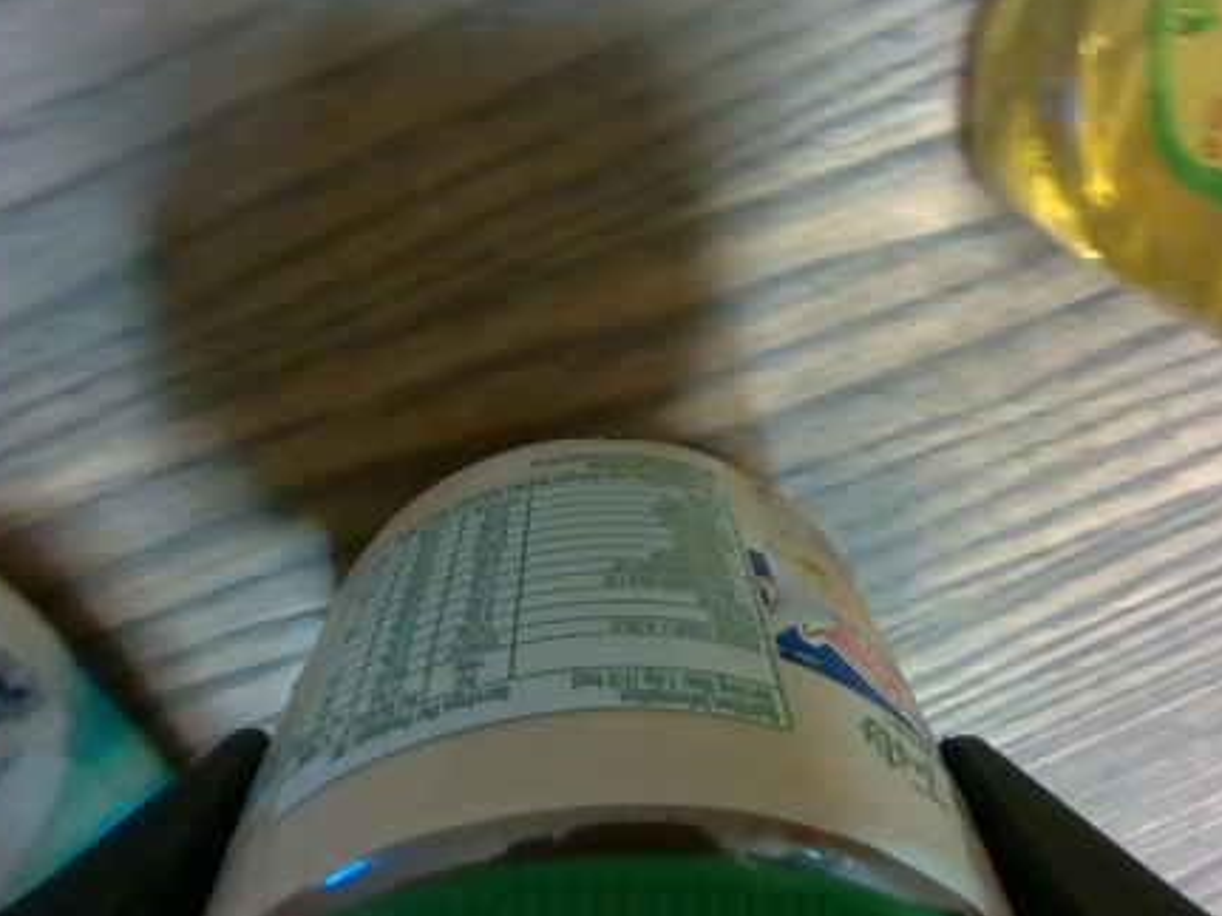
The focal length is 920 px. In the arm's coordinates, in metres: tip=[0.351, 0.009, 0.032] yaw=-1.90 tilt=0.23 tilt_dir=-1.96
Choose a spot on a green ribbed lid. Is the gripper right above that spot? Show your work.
Green ribbed lid: at (633, 906)
Going straight down, the gripper lands at: (574, 585)
Offset right in the picture ≈ -0.006 m (as if seen from straight overhead; perspective puts the point's pixel right of the landing spot)
Offset up in the picture ≈ 0.022 m (as if seen from straight overhead; perspective puts the point's pixel below the landing spot)
Picture right, in the arm's axes = (cos(yaw), sin(yaw)) = (cos(-1.90), sin(-1.90)) = (-0.323, -0.946)
Picture up, in the arm's axes = (-sin(yaw), cos(yaw)) = (0.946, -0.323)
Move = offset right × picture right + offset up × picture up = -0.006 × (-0.323, -0.946) + 0.022 × (0.946, -0.323) = (0.023, -0.001) m
New position = tip + move = (0.351, 0.009) + (0.023, -0.001) = (0.374, 0.008) m
Length of the move = √(0.023² + (-0.001)²) = 0.023 m
Lined up (within 0.02 m)? 0.023 ≥ 0.02, so no
